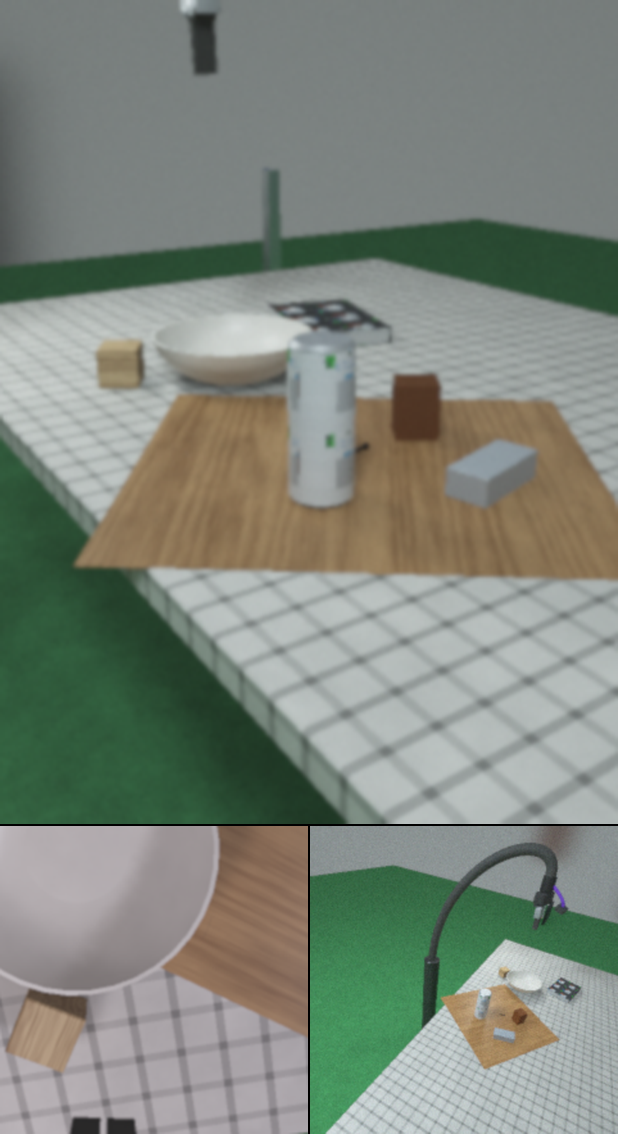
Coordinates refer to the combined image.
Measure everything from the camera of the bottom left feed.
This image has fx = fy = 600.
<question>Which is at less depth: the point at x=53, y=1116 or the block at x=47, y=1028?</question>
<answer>The block at x=47, y=1028.</answer>
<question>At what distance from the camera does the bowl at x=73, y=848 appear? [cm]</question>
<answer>41.8 cm.</answer>
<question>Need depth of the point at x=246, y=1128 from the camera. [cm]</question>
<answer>51.1 cm.</answer>
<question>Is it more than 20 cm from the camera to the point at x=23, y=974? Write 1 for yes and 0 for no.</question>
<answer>1</answer>
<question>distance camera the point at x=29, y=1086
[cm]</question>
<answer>48.2 cm.</answer>
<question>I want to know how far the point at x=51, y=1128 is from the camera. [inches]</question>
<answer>19.5 in.</answer>
